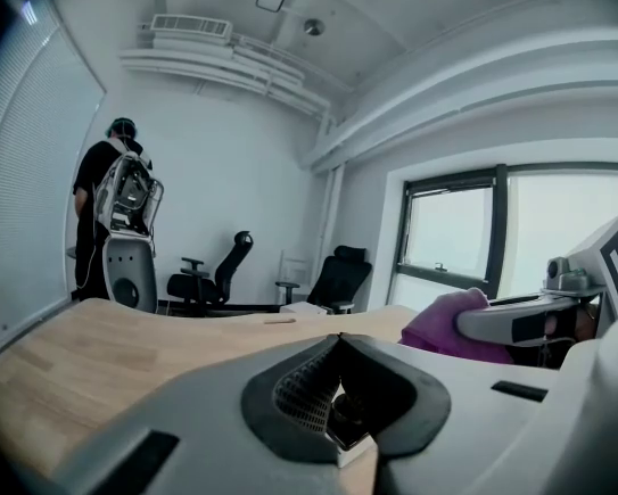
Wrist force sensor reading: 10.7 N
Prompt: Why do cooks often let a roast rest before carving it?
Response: So it keeps more of its juices

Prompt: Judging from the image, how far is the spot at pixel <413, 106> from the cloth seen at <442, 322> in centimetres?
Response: Just about 140.3 centimeters.

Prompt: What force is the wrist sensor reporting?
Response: The wrist sensor is reporting a force of 10.7 N.

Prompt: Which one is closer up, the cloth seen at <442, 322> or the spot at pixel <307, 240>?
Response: the cloth seen at <442, 322>

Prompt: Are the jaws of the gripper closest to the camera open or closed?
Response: Slightly open

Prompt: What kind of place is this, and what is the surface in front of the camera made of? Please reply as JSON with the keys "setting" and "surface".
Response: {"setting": "office-like room", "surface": "light wooden tabletop"}

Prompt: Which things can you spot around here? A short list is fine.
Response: Person with backpack, office chairs, table, window, purple cloth, grippers, ceiling pipes

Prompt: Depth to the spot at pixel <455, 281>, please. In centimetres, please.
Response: It's roughly 100.6 centimeters from the lens.

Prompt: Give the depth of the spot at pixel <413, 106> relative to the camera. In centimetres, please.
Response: Approximately 85.2 centimeters.

